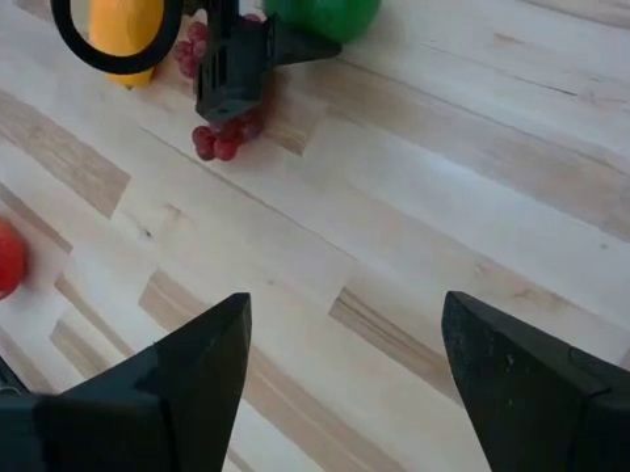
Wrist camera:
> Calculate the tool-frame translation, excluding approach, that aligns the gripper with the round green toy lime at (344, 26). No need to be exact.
right by 1 cm, up by 9 cm
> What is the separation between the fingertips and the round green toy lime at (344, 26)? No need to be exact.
approx 22 cm
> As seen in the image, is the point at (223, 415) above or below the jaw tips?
below
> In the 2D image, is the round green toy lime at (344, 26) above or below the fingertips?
above
